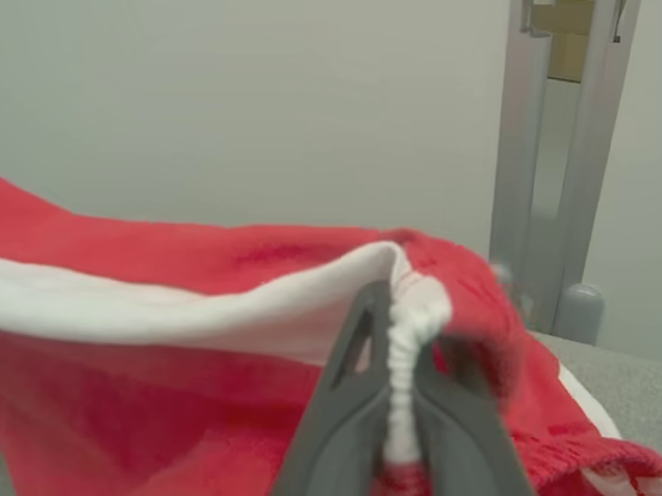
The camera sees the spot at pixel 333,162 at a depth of 62.6 cm.
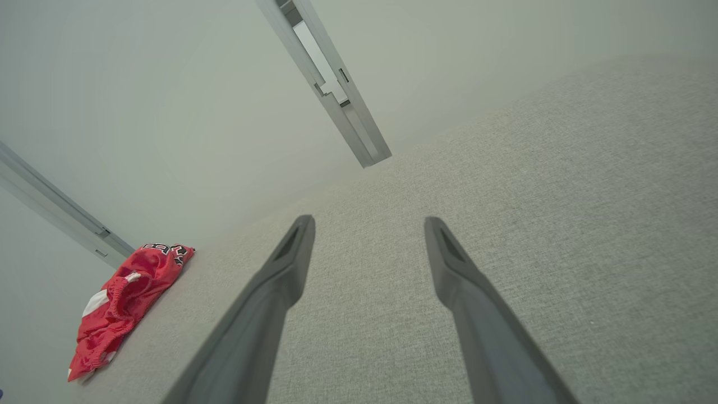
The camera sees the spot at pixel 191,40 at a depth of 64.8 cm.
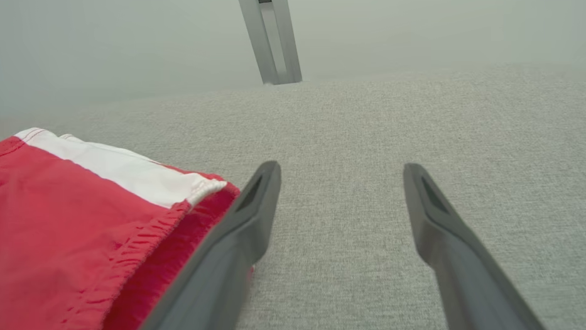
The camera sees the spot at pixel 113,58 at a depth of 73.5 cm.
